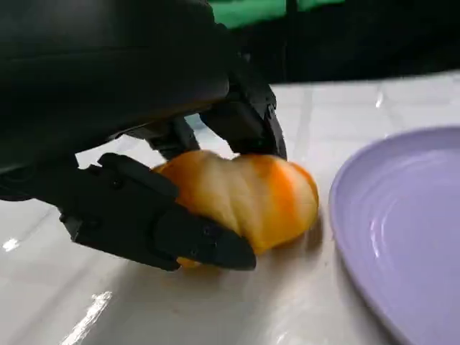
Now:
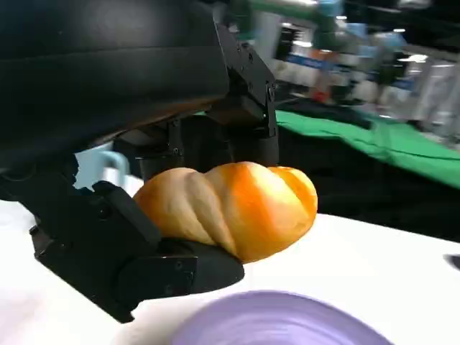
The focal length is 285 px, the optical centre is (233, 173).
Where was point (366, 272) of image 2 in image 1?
out of view
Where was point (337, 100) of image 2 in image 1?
out of view
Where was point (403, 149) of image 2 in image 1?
out of view
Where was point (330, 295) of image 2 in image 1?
out of view
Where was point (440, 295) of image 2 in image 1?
out of view
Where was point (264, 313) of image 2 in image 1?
[440, 153]
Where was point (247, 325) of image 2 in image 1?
[422, 167]
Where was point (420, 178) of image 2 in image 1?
out of view
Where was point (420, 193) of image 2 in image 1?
out of view
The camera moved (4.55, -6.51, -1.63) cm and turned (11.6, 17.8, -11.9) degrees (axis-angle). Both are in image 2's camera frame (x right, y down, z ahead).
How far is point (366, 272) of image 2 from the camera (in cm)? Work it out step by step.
In image 1: out of view, so can't triangulate
Estimated depth: about 35.0 cm
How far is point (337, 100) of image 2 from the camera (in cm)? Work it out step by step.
In image 1: out of view, so can't triangulate
Estimated depth: about 105.8 cm
